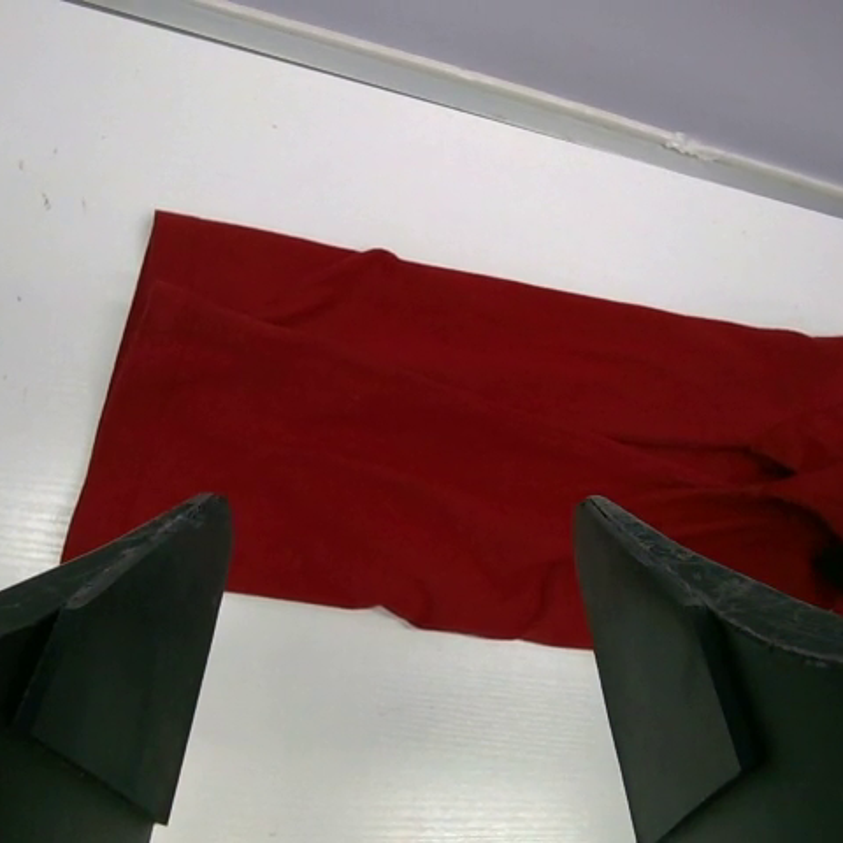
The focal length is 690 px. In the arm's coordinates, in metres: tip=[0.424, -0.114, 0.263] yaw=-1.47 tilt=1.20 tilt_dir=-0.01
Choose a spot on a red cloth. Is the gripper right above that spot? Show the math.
Red cloth: pixel (403, 425)
Where the gripper would land: (303, 587)
Error right in the picture ≈ 0.054 m
Error up in the picture ≈ 0.093 m
Picture right, in the arm's axes = (cos(yaw), sin(yaw)) = (cos(-1.47), sin(-1.47)) = (0.101, -0.995)
Picture up, in the arm's axes = (-sin(yaw), cos(yaw)) = (0.995, 0.101)
Move = error right × picture right + error up × picture up = 0.054 × (0.101, -0.995) + 0.093 × (0.995, 0.101) = (0.098, -0.044) m
Target = tip + move = (0.424, -0.114) + (0.098, -0.044) = (0.522, -0.158) m
Length of the move = √(0.098² + (-0.044)²) = 0.107 m
Lined up (within 0.02 m)? 0.107 ≥ 0.02, so no
